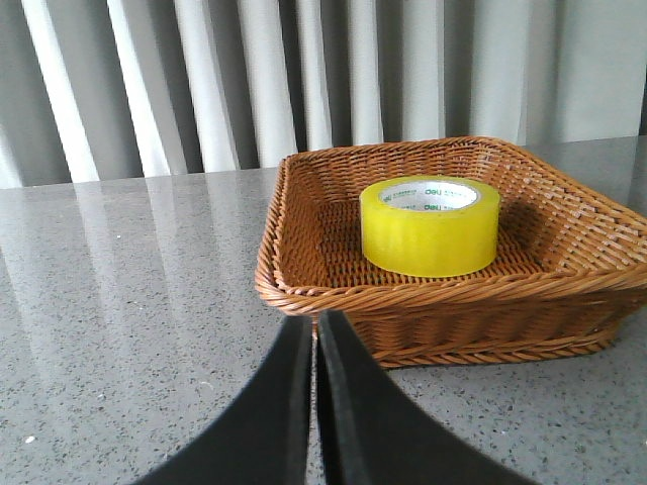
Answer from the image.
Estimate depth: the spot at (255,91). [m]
around 0.750m

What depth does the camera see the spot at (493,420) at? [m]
around 0.259m

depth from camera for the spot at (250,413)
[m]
around 0.072m

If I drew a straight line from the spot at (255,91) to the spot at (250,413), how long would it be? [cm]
around 71.9cm

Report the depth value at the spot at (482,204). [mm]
around 376mm

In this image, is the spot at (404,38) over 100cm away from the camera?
no

